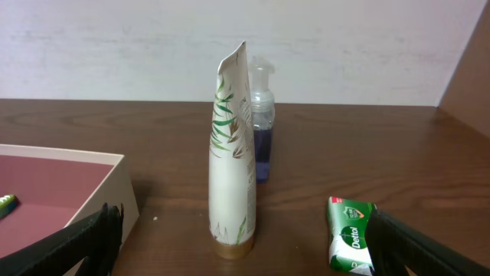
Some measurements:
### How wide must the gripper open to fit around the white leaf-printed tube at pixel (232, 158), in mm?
Approx. 37 millimetres

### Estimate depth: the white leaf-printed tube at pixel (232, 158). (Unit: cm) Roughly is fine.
Approx. 20 centimetres

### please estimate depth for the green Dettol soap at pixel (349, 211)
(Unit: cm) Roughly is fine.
Approx. 29 centimetres

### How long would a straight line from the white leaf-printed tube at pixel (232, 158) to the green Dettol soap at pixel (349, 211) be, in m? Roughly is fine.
Approx. 0.18 metres

